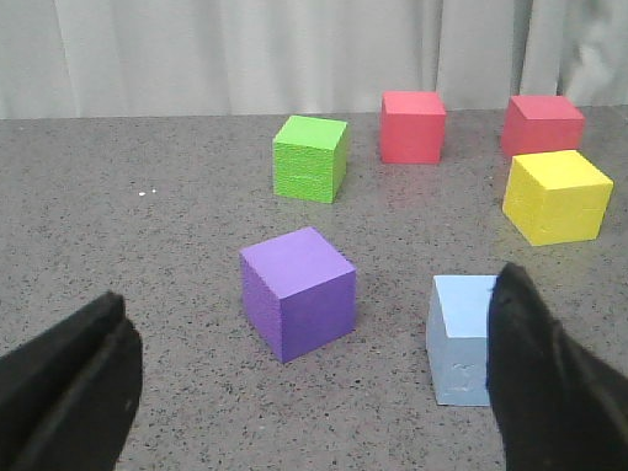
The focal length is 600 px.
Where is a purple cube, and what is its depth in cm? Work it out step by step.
Pixel: (297, 278)
Edge pixels: (276, 238), (324, 343)
Size in pixels = sqrt((324 - 276)**2 + (343 - 238)**2) = 115 px
Real size ~ 8.1 cm
Distance from the camera = focal length * real size / size in pixels = 600 * 8.1 / 115 = 42.3 cm
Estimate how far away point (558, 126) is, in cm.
61.9
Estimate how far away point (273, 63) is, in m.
0.724
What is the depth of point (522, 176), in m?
0.534
